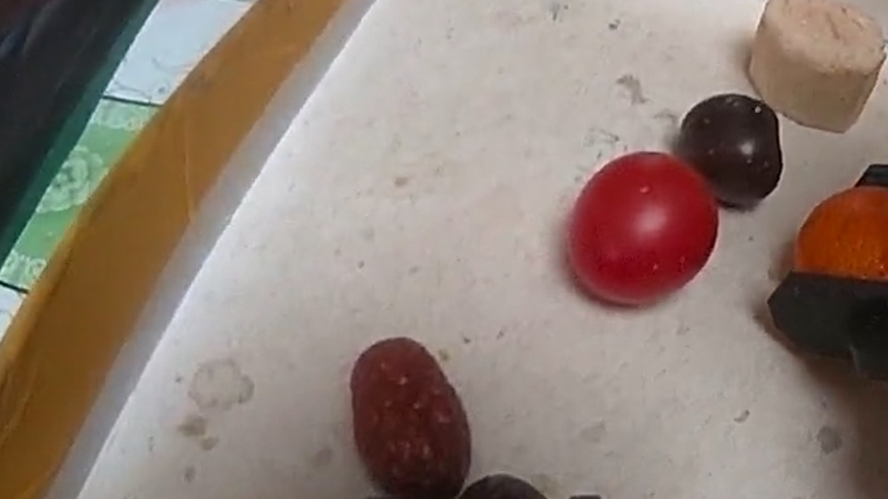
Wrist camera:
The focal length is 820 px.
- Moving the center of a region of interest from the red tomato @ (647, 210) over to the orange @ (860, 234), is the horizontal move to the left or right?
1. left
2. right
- 2
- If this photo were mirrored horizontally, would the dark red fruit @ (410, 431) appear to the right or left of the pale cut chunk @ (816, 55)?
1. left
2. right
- 2
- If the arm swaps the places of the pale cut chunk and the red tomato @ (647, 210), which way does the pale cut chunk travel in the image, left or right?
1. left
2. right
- 1
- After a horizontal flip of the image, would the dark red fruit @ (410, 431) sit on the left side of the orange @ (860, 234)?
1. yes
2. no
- 2
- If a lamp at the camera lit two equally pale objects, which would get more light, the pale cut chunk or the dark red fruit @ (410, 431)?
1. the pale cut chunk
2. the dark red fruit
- 2
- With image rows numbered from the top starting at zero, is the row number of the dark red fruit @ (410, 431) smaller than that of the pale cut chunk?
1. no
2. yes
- 1
